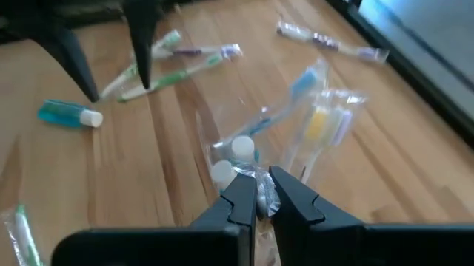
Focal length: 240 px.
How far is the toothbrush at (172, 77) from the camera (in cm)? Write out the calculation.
Real size ≈ 20.8 cm
Endpoints: (118, 100), (231, 53)
Size in pixels = √((231 − 118)² + (100 − 53)²) = 122 px
Depth = focal length × real size ÷ size in pixels = 240 × 20.8 ÷ 122 = 40.9 cm
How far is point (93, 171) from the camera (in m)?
0.32
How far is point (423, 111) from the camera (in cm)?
36.0
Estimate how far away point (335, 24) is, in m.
0.47
